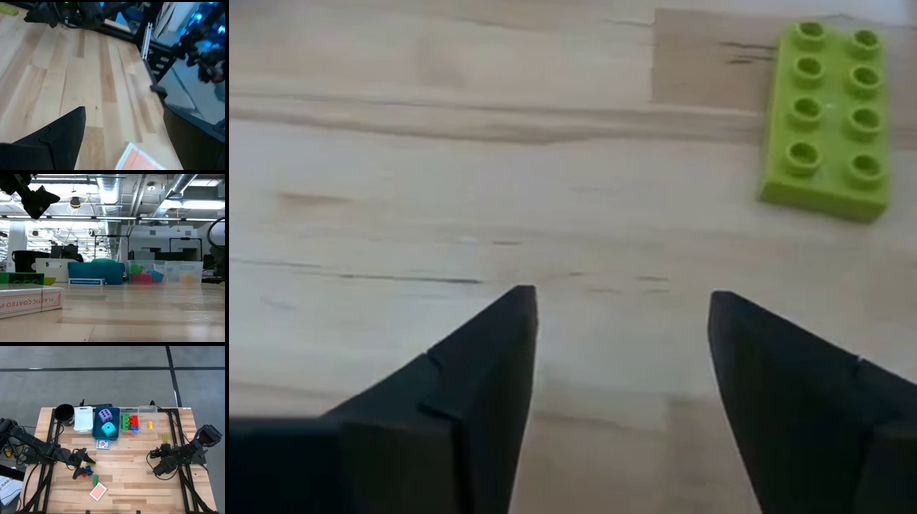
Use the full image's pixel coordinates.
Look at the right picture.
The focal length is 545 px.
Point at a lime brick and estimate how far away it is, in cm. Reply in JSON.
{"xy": [825, 144], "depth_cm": 14.8}
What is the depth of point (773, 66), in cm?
17.2
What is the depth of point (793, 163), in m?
0.139
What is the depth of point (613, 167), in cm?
15.4
